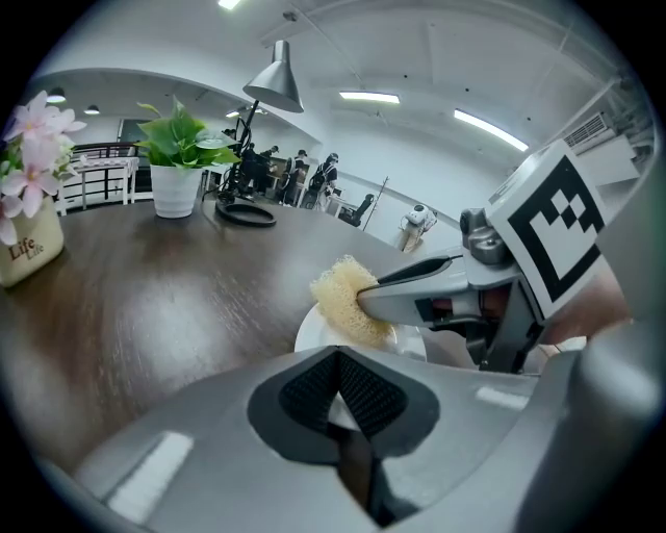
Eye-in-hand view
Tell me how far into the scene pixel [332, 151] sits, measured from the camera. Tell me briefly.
The camera is 12.4ft from pixel [332, 151].
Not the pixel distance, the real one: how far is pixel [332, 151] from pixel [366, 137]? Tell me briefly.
Roughly 3.3ft.
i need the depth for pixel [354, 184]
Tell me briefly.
Depth: 12.2ft.
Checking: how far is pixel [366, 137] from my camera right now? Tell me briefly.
Roughly 10.7ft.
